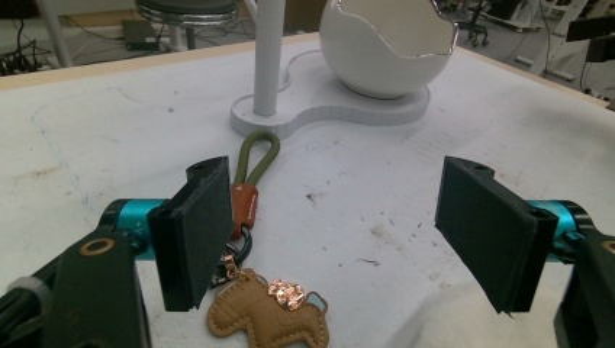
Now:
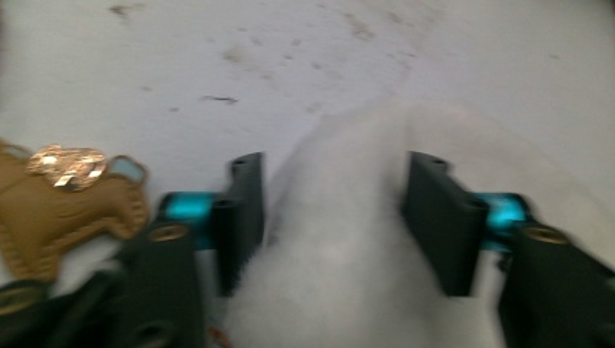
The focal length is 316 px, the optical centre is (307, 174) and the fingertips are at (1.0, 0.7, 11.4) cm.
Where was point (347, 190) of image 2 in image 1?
out of view
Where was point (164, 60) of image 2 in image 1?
[335, 230]
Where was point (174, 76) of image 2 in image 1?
[340, 242]
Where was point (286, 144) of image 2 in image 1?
[414, 301]
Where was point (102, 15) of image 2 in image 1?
[301, 199]
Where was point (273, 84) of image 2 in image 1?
[403, 255]
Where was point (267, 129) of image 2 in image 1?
[400, 288]
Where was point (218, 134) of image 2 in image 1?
[367, 286]
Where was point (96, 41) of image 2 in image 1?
[298, 215]
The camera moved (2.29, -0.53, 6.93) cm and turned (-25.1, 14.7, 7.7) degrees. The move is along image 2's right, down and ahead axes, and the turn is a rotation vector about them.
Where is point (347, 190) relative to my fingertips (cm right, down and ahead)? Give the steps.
In image 1: out of view, so can't triangulate
Depth ≈ 12.4 cm
Right of the camera = (x - centre x) * depth / focal length = (347 - 307) * 12.4 / 316 = 1.6 cm
Down from the camera = (y - centre y) * depth / focal length = (190 - 174) * 12.4 / 316 = 0.6 cm
From the fingertips = (right, down, depth) - fingertips = (1.6, 0.6, 12.4) - (1.0, 0.7, 11.4) = (0.6, -0.1, 1.0) cm
Between the fingers? maybe
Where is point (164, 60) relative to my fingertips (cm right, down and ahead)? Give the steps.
In image 1: (335, 230)
Lens distortion: small
Without the rotation = (335, 230) rotated by (25.1, -14.7, -7.7) degrees = (250, 90)
Shift in x = 250 - 164 = 86 px
Pixels from centre = 250 - 307 = -57 px
Depth = (focal length * move right - pixels from centre * move ahead) / shift = (316 * 2.29 - (-57) * 6.93) / 86 = (723.64 - (-395.01)) / 86 = 1118.65 / 86 = 13.0 cm
Right of the camera = (x - centre x) * depth / focal length = (164 - 307) * 13.0 / 316 = -5.9 cm
Down from the camera = (y - centre y) * depth / focal length = (60 - 174) * 13.0 / 316 = -4.7 cm
From the fingertips = (right, down, depth) - fingertips = (-5.9, -4.7, 13.0) - (1.0, 0.7, 11.4) = (-6.9, -5.4, 1.6) cm
Between the fingers? no
